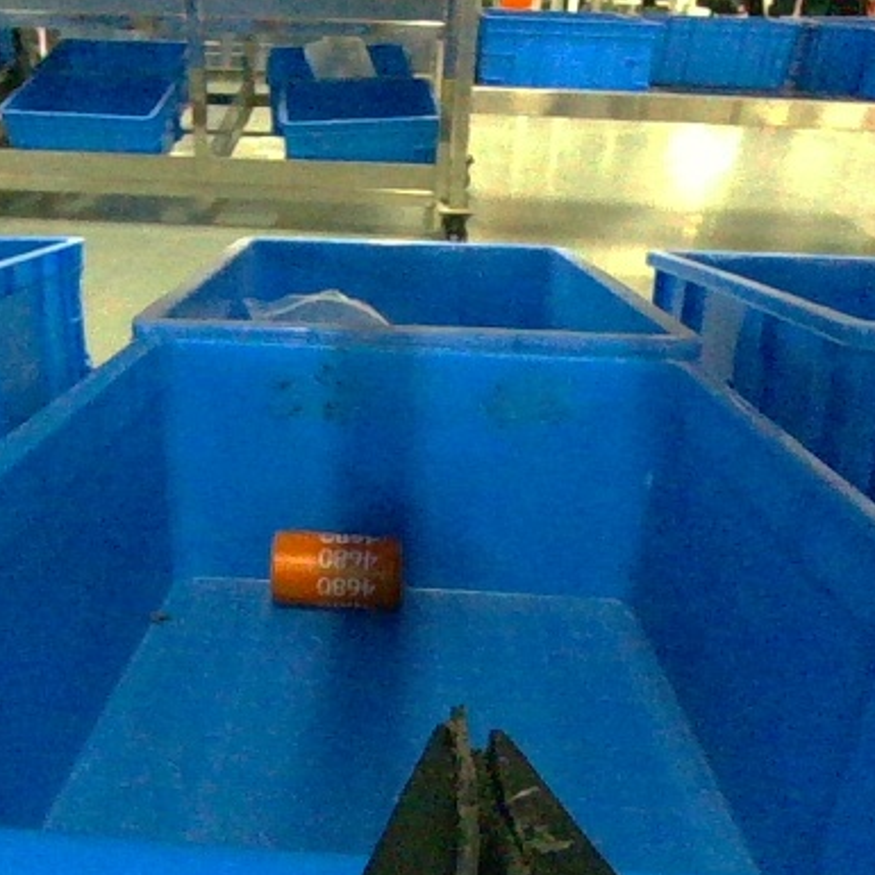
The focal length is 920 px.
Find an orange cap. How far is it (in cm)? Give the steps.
Pixel: (319, 567)
Opposite edges: (271, 566), (400, 574)
Apparent span = √((400 - 271)² + (574 - 566)²) = 129 px
Actual span ≈ 7.7 cm
Distance from the camera = focal length · actual span / apparent span = 920 · 7.7 / 129 = 54.9 cm
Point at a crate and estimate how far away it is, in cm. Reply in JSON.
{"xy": [812, 335], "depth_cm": 62.4}
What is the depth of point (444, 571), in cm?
58.4
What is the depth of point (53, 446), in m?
0.372
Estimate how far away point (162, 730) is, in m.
0.457
